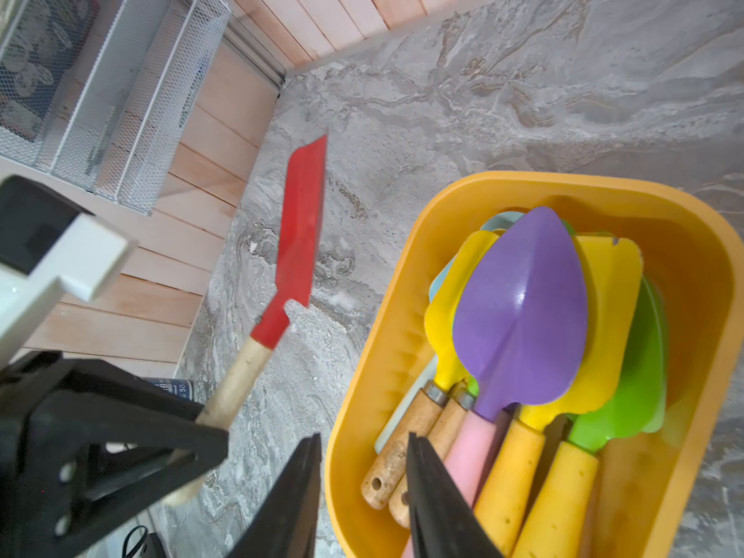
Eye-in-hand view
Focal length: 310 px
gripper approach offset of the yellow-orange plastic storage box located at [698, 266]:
0.074 metres
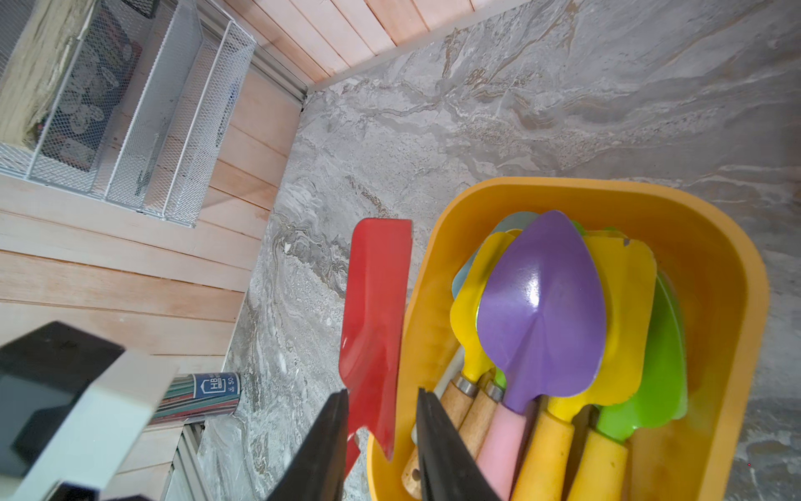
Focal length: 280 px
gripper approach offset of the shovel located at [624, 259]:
0.065 metres
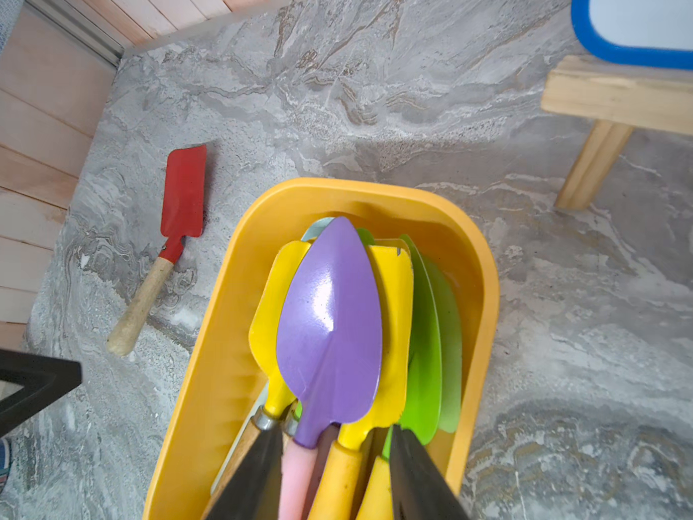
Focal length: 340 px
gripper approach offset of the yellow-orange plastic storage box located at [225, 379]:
0.109 metres
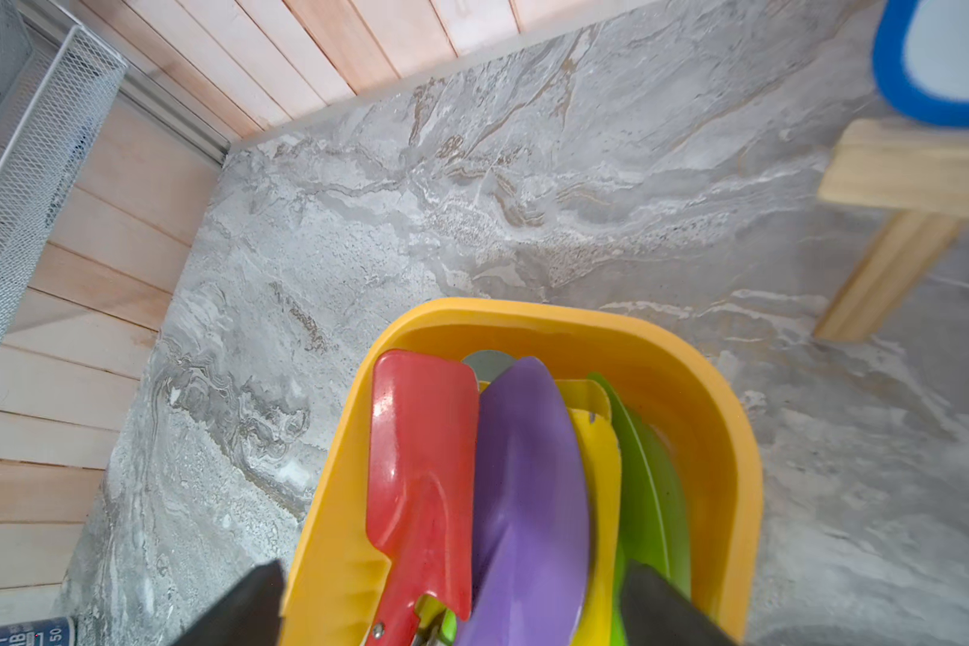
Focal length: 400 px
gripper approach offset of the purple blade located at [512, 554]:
0.028 metres
